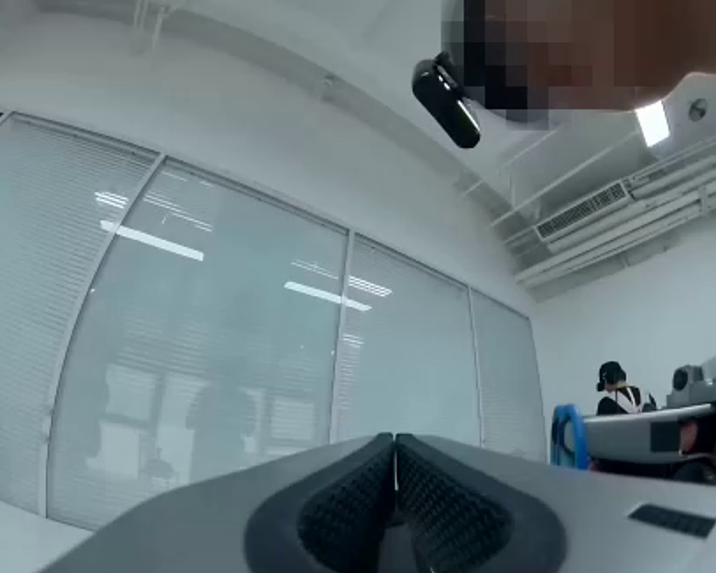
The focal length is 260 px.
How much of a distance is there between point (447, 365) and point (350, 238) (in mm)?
950

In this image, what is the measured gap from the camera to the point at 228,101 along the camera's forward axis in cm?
140.2

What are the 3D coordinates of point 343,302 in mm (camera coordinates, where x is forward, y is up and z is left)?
(1316, -78, 75)

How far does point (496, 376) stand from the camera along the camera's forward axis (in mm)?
1722

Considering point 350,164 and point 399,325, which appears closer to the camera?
point 399,325

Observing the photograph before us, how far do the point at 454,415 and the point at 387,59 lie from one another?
228.7 cm

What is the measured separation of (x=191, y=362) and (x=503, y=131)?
251.9 cm

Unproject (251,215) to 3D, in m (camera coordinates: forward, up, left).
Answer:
(1.243, 0.341, 0.514)

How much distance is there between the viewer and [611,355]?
1.675m

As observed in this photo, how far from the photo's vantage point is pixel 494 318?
1.981m

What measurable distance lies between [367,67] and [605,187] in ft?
6.763

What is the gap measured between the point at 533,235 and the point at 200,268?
2959 mm

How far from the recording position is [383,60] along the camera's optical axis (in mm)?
1474

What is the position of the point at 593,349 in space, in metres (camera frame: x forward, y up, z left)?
(1.819, -0.549, -2.112)

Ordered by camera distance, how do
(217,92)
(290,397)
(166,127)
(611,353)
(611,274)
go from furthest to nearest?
1. (611,274)
2. (611,353)
3. (217,92)
4. (166,127)
5. (290,397)

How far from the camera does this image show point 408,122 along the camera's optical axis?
198.1 cm

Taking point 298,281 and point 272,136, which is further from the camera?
point 272,136

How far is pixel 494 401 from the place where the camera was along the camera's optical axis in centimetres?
160.9

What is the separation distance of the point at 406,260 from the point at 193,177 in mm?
1270

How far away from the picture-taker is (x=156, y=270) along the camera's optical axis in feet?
3.062

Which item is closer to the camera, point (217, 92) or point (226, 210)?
point (226, 210)

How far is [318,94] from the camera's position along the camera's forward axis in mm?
1858

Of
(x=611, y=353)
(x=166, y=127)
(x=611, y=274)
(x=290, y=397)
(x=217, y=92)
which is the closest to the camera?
(x=290, y=397)
